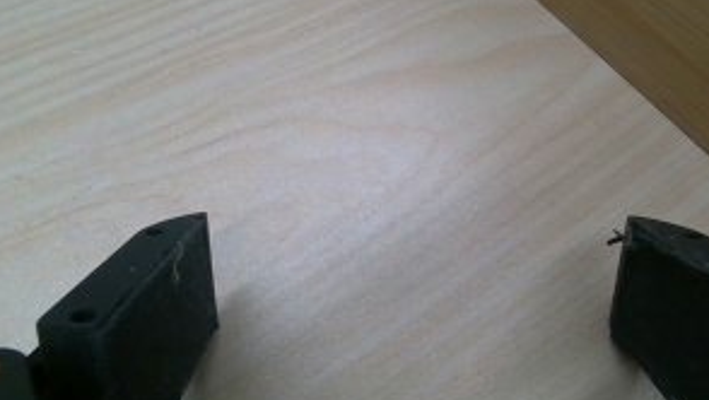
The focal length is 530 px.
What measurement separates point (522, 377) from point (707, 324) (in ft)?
0.115

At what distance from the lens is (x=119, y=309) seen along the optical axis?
0.209 feet

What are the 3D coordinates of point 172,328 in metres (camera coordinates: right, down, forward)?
(-0.026, 0.019, 0.076)

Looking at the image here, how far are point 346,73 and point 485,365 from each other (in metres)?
0.078

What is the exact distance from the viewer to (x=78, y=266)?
4.30 inches

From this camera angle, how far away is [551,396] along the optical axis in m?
0.092

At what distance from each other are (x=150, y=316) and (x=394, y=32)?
10.1cm

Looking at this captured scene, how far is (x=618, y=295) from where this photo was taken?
0.296 feet

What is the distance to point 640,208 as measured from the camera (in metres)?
0.111

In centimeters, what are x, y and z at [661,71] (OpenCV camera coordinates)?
(7.1, -3.0, 11.9)

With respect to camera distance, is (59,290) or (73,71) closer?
(59,290)

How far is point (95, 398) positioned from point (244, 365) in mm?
39

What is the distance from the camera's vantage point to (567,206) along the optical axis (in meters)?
0.112

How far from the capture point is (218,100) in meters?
0.131

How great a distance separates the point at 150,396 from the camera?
7.0cm

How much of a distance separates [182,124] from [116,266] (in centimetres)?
6.2

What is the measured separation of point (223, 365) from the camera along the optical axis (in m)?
0.097

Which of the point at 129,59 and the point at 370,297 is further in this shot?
the point at 129,59

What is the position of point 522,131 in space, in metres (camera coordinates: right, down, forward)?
(0.040, -0.016, 0.123)

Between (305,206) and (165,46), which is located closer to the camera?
(305,206)
